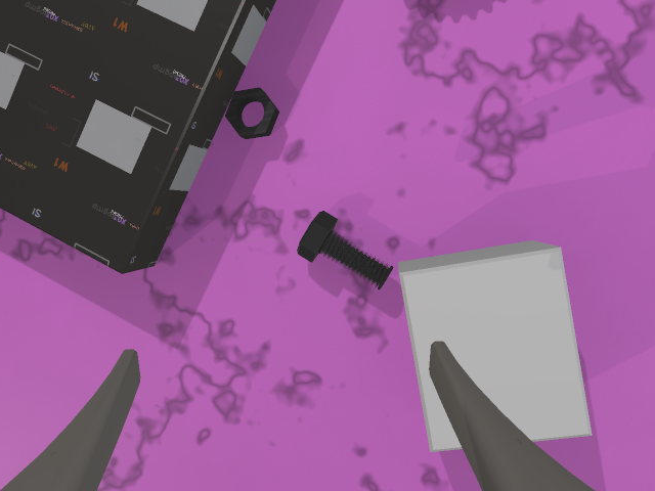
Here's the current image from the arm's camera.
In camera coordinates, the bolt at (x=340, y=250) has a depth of 8.1 inches.
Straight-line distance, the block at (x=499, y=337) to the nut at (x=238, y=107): 4.6 inches.
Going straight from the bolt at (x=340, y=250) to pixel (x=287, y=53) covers 2.9 inches.
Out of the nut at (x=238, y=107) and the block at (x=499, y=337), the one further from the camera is the nut.
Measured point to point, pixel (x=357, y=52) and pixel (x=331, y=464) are 5.9 inches apart.
